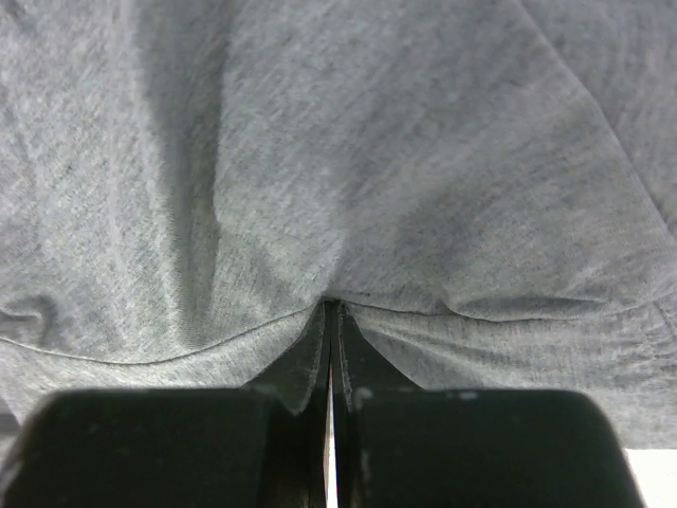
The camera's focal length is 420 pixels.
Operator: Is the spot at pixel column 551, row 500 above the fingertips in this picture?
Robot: No.
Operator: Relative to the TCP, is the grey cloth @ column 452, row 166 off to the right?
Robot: Yes.
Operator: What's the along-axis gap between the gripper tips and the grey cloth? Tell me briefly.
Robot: 1.4 centimeters.
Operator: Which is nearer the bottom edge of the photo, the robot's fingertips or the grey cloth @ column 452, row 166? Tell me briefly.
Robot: The robot's fingertips are nearer the bottom of the photo than the grey cloth @ column 452, row 166.
